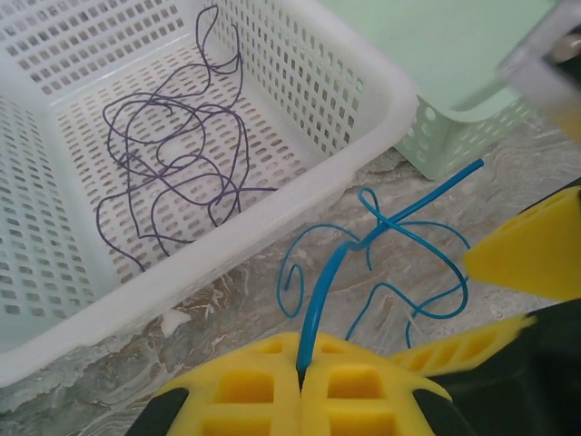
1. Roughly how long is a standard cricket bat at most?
A cricket bat can be no more than about 96.5 centimetres (38 inches) long.
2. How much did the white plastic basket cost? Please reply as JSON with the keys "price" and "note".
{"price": null, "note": "The photo doesn't show what the basket cost, so I can't tell."}
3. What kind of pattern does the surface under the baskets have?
Marble-like veins and swirls
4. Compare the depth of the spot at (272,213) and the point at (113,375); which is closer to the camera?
spot at (272,213)
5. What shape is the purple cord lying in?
A loose, loopy tangle
